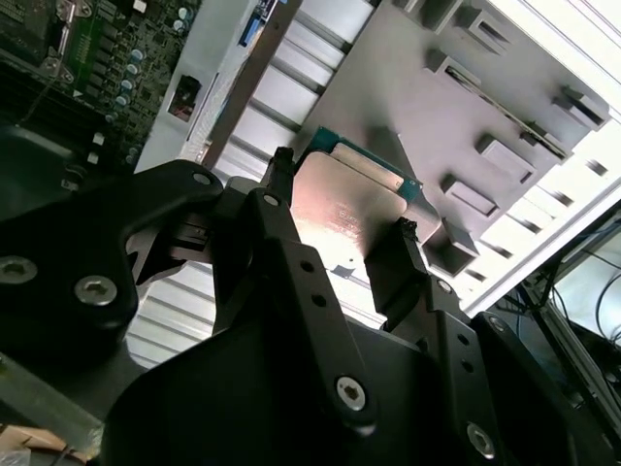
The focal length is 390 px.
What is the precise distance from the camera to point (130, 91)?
313 mm

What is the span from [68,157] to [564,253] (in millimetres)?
1327

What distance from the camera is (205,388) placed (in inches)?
2.37

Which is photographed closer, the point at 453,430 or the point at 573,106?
the point at 453,430

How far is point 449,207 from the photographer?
15.10 inches

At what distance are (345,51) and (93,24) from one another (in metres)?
0.194

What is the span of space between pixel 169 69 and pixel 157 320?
320mm

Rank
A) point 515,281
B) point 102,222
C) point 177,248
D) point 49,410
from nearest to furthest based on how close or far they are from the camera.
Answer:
point 49,410 < point 102,222 < point 177,248 < point 515,281

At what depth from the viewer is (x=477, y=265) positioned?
0.433 metres

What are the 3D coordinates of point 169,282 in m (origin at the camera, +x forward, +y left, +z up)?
(0.458, 0.166, -0.060)

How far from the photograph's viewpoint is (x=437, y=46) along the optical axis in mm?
303

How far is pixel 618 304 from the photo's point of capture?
1.416 meters

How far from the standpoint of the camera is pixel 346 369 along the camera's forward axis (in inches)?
2.60

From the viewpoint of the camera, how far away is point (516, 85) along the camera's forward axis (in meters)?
0.318

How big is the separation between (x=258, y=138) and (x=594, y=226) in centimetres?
120.6

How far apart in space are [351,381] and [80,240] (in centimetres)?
5.6

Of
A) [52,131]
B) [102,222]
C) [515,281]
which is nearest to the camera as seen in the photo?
[102,222]

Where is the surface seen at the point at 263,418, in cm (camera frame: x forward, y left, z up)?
(6.1, 0.7, -3.0)

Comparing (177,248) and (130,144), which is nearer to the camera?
(177,248)

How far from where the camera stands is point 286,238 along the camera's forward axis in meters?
0.096

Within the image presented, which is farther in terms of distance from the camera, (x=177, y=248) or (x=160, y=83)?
(x=160, y=83)

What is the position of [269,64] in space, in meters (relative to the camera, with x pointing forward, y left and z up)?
(0.308, 0.032, 0.134)

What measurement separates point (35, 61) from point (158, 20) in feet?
0.351
